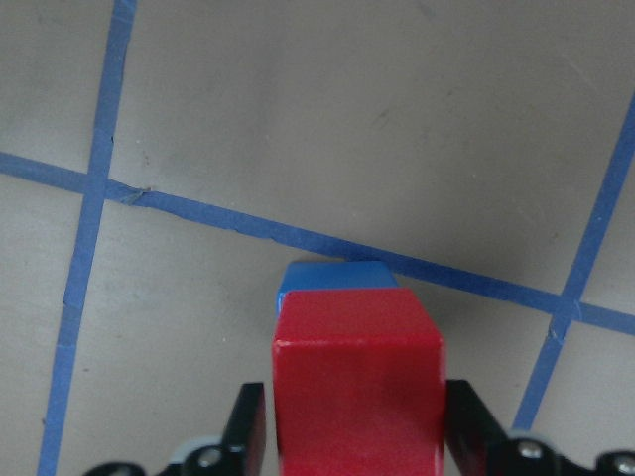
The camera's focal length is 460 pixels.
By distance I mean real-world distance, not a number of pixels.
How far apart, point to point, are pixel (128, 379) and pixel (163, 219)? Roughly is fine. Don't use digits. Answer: nine centimetres
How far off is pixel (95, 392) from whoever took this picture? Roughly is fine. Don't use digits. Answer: twenty-four centimetres
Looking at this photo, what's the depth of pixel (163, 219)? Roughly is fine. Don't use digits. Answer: twenty-two centimetres
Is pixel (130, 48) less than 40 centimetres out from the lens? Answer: yes
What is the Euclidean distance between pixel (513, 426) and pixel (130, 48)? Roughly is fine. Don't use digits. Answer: twenty-seven centimetres
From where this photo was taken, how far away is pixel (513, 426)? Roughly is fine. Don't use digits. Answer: twenty-four centimetres
